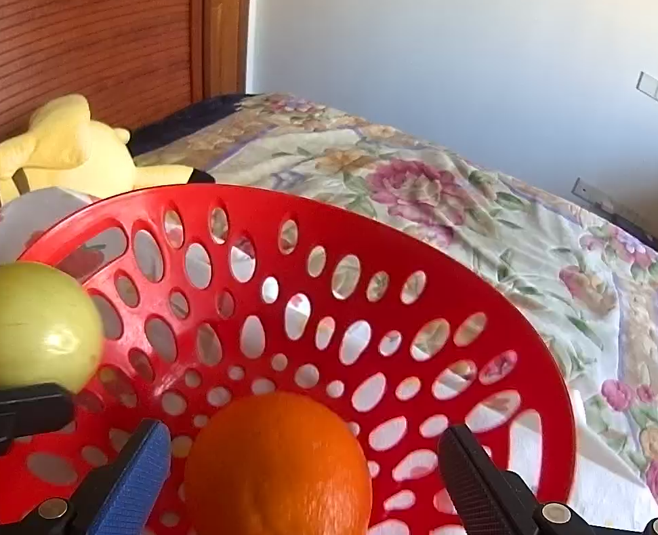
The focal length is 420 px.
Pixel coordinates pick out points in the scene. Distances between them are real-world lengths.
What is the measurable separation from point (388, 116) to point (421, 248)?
1.90 m

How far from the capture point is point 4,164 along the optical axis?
1.590ft

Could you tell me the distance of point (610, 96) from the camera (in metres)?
1.38

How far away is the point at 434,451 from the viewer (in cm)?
18.6

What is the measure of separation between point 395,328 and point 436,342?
25 millimetres

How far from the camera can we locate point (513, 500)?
7.2 centimetres

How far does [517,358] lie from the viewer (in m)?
0.17

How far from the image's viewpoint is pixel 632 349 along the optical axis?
697 millimetres

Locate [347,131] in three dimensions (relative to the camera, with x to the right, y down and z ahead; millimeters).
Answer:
(58, -396, 1173)

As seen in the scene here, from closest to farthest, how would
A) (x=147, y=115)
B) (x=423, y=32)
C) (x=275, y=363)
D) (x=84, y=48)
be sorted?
(x=275, y=363) < (x=84, y=48) < (x=147, y=115) < (x=423, y=32)

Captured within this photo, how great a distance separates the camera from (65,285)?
0.11 meters

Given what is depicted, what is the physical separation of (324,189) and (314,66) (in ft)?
4.39

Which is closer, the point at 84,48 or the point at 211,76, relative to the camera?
the point at 84,48

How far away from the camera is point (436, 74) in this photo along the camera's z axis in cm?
172.6

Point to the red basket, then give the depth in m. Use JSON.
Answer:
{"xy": [511, 378], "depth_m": 0.173}

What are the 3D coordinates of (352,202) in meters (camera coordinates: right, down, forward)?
(0.053, -0.144, 0.918)

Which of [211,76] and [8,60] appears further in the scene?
[211,76]

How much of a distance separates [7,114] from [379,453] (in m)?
0.90
